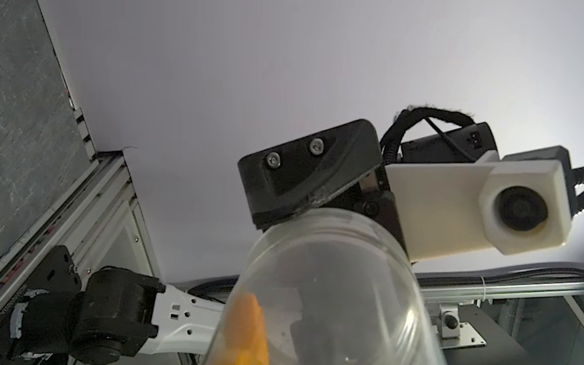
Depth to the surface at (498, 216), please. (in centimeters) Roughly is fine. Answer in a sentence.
The distance between the lens and the surface at (498, 216) is 18 cm.

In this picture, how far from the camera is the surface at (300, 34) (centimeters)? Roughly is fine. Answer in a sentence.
The surface at (300, 34) lies at roughly 63 cm from the camera.

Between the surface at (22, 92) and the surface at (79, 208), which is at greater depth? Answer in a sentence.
Between the surface at (79, 208) and the surface at (22, 92), the one that lies farther from the camera is the surface at (79, 208).

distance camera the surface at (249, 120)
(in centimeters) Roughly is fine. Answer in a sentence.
The distance between the lens and the surface at (249, 120) is 69 cm.

